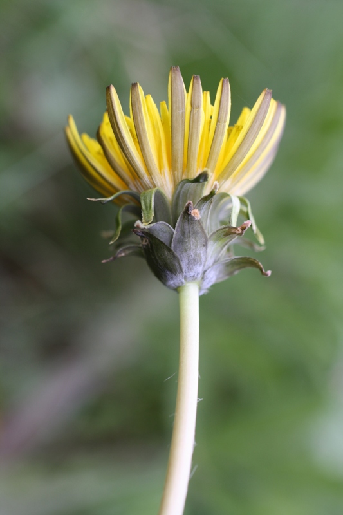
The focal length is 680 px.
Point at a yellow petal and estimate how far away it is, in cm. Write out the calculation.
Location: (177, 120)
Opposite edges: (176, 66), (177, 182)
Span in pixels = √((177 - 176)² + (182 - 66)²) = 116 px
Actual span ≈ 1.7 cm
Distance = focal length · actual span / span in pixels = 680 · 1.7 / 116 = 10.0 cm
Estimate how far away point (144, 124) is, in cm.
9.8
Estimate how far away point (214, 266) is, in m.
0.10
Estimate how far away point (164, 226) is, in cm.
10.2
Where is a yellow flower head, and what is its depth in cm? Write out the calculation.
Location: (182, 177)
Opposite edges: (172, 67), (205, 291)
Span in pixels = √((205 - 172)² + (291 - 67)²) = 226 px
Actual span ≈ 3.4 cm
Distance = focal length · actual span / span in pixels = 680 · 3.4 / 226 = 10.2 cm
